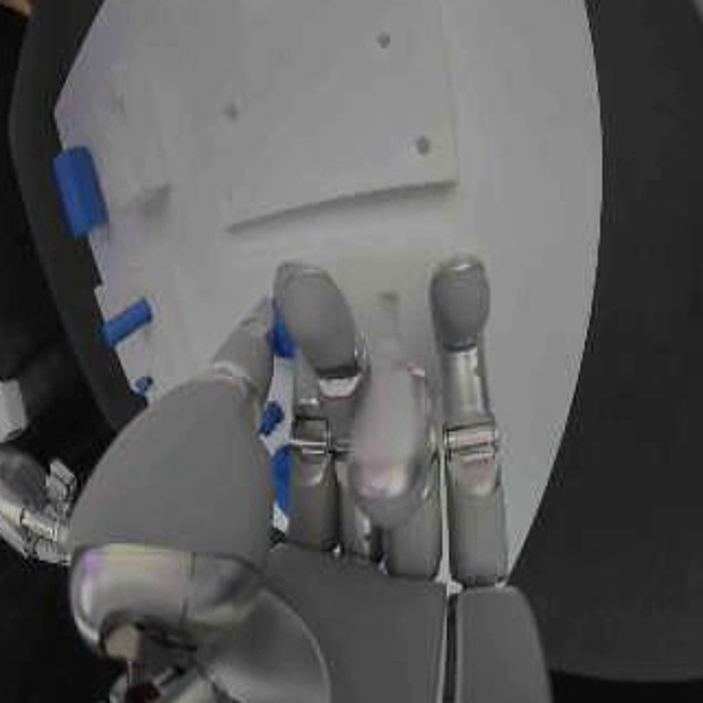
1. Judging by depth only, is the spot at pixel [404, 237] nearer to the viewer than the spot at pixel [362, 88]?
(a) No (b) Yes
(a) No
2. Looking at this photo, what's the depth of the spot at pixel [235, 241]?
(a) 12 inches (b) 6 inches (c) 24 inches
(b) 6 inches
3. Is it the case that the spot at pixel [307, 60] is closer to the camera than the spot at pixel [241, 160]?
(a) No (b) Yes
(b) Yes
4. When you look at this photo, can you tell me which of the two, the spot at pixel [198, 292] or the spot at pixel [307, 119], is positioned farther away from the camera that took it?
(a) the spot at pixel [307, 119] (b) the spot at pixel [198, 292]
(b) the spot at pixel [198, 292]
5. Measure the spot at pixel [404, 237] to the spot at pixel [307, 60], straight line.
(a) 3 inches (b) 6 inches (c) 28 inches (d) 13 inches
(a) 3 inches
